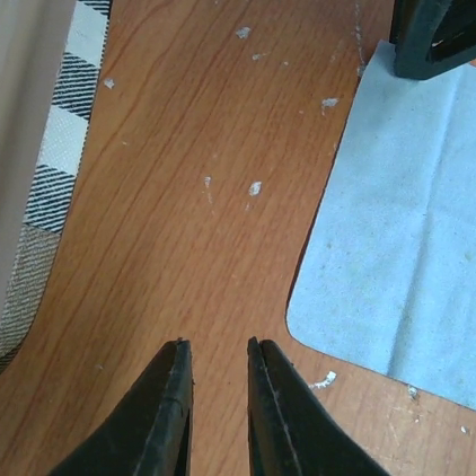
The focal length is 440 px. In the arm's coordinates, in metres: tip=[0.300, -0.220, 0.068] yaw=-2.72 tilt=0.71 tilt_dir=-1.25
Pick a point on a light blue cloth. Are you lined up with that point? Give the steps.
Light blue cloth: at (437, 283)
Going straight down, the gripper lands at: (206, 353)
Offset right in the image ≈ 0.086 m
Offset up in the image ≈ 0.024 m
Image right, in the arm's axes = (cos(yaw), sin(yaw)) = (cos(-2.72), sin(-2.72)) = (-0.912, -0.409)
Image up, in the arm's axes = (-sin(yaw), cos(yaw)) = (0.409, -0.912)
Move = offset right × image right + offset up × image up = 0.086 × (-0.912, -0.409) + 0.024 × (0.409, -0.912) = (-0.069, -0.057) m
Goal = tip + move = (0.300, -0.220) + (-0.069, -0.057) = (0.231, -0.277) m
Length of the move = √((-0.069)² + (-0.057)²) = 0.089 m
Lined up (within 0.02 m)? 0.089 ≥ 0.02, so no
